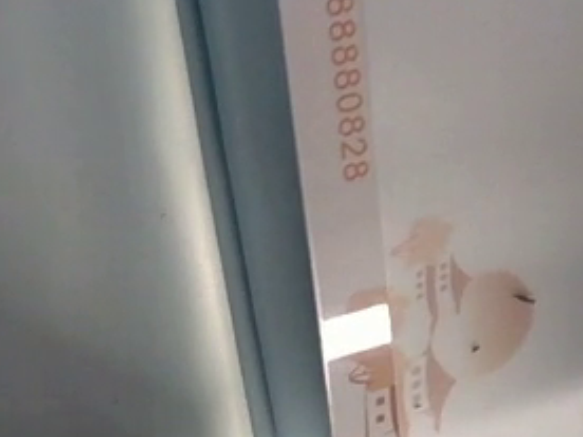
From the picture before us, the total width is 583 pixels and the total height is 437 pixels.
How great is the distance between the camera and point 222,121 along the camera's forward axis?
8.5 cm

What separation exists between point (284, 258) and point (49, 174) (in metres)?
0.024

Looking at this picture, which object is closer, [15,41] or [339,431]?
[15,41]

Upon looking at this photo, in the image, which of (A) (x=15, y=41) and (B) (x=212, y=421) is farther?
(B) (x=212, y=421)

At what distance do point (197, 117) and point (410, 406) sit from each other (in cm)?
3.9

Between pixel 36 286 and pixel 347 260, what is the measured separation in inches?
1.16

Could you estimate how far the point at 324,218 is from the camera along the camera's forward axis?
0.086m

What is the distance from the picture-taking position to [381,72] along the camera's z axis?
8.3cm

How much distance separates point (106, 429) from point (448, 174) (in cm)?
4.2

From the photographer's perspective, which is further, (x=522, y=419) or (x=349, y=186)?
(x=522, y=419)

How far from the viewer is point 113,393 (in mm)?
89

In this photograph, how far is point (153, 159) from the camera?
0.275 ft

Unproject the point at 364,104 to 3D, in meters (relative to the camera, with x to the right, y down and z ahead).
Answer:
(0.006, -0.010, 0.083)

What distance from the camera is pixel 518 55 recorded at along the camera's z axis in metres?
0.088

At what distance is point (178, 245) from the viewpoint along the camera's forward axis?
8.8cm

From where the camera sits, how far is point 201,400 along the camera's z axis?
9.6cm

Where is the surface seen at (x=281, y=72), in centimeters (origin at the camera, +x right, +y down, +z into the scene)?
(-0.1, -1.3, 8.1)

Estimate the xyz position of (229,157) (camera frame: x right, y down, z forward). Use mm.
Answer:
(-6, -6, 86)

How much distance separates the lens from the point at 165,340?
0.298 ft

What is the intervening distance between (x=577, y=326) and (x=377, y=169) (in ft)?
0.112
